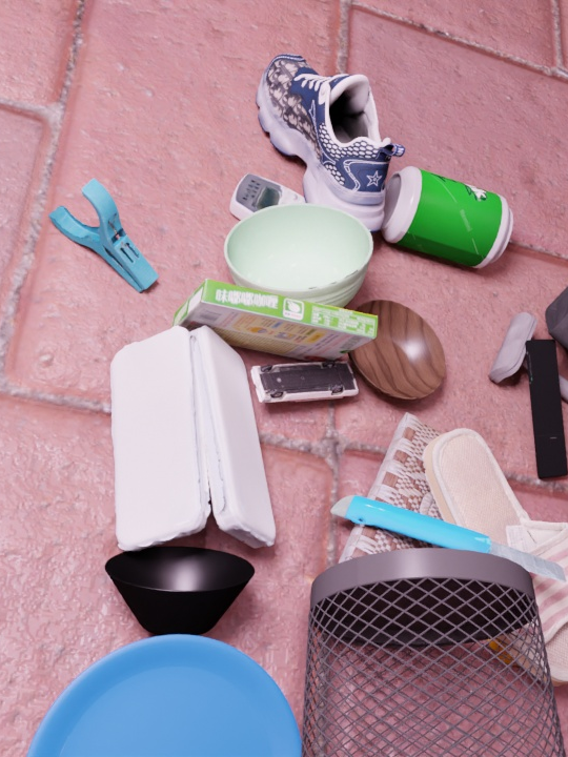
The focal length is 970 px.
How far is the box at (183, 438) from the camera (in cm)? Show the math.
Edge pixels: (179, 326), (179, 537)
Real size ~ 19.6 cm
Size in pixels = 537 - 326 = 211 px
Distance = focal length * real size / size in pixels = 970 * 19.6 / 211 = 90.1 cm
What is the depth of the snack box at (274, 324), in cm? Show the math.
Edge pixels: (182, 304), (366, 343)
Real size ~ 18.1 cm
Size in pixels = sqrt((366 - 182)**2 + (343 - 304)**2) = 188 px
Distance = focal length * real size / size in pixels = 970 * 18.1 / 188 = 93.4 cm
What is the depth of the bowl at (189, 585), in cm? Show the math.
Edge pixels: (104, 569), (254, 569)
Real size ~ 12.5 cm
Size in pixels = 254 - 104 = 150 px
Distance = focal length * real size / size in pixels = 970 * 12.5 / 150 = 80.8 cm
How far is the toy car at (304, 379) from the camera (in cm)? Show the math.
Edge pixels: (254, 385), (355, 378)
Real size ~ 10.2 cm
Size in pixels = sqrt((355 - 254)**2 + (385 - 378)**2) = 101 px
Distance = focal length * real size / size in pixels = 970 * 10.2 / 101 = 98.0 cm
